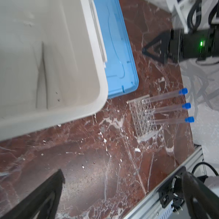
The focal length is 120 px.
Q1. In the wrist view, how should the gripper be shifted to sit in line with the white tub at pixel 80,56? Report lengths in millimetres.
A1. Aligning the claw with the white tub at pixel 80,56 in the end effector's frame takes 61 millimetres to the left and 70 millimetres up.

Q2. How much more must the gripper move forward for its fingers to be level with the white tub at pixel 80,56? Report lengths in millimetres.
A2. In the gripper's forward direction, the gap from the tips to the white tub at pixel 80,56 measures 140 millimetres.

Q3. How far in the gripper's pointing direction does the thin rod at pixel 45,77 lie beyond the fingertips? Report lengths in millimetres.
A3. Along where the gripper points, the separation between its tips and the thin rod at pixel 45,77 is 217 millimetres.

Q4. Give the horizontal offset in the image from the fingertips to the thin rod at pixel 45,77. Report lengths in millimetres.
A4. The lateral shift required before the jaws line up with the thin rod at pixel 45,77 is 169 millimetres to the left.

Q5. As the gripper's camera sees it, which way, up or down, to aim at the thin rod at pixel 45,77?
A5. For pointing at the thin rod at pixel 45,77, the required shift in the wrist image is up.

